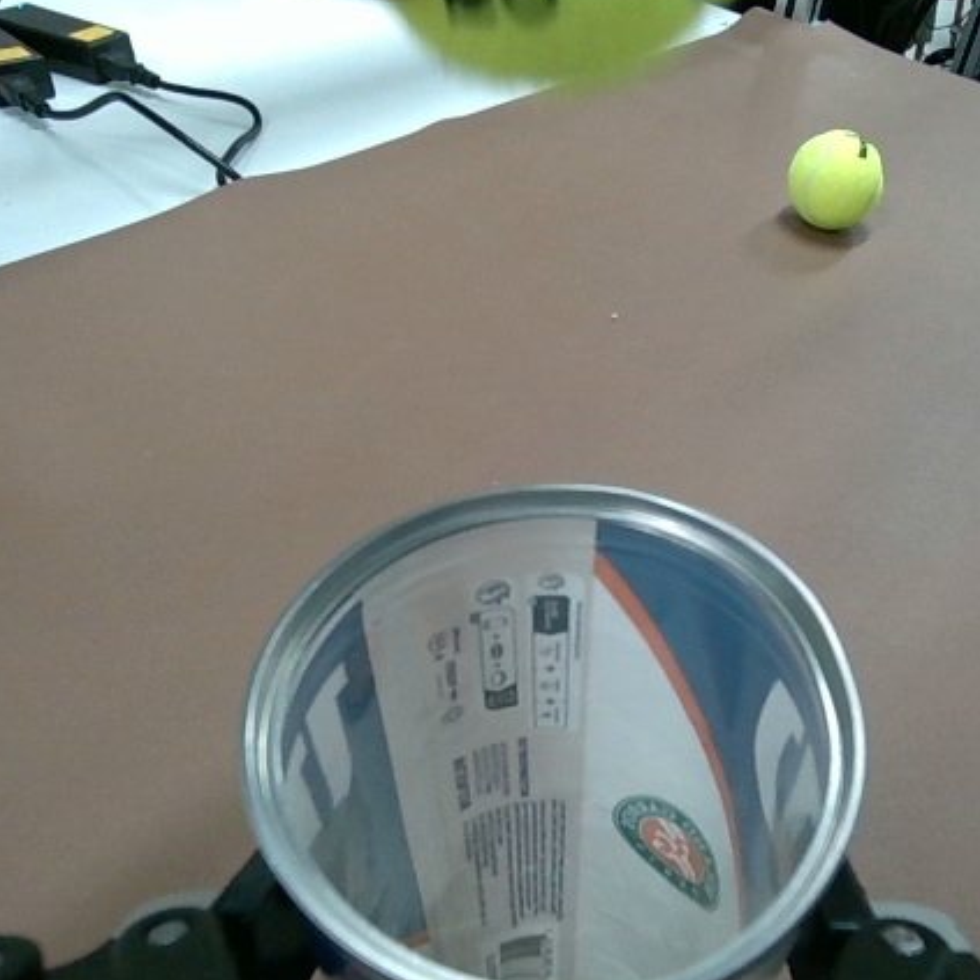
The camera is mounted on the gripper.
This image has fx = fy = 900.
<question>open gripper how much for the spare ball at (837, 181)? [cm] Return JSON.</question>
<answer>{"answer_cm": 6.6}</answer>
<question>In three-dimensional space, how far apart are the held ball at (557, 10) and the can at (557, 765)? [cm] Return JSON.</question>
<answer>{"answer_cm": 16.5}</answer>
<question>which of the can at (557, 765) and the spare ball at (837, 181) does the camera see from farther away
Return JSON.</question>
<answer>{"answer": "spare ball"}</answer>
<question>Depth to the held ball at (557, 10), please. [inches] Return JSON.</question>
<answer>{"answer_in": 7.9}</answer>
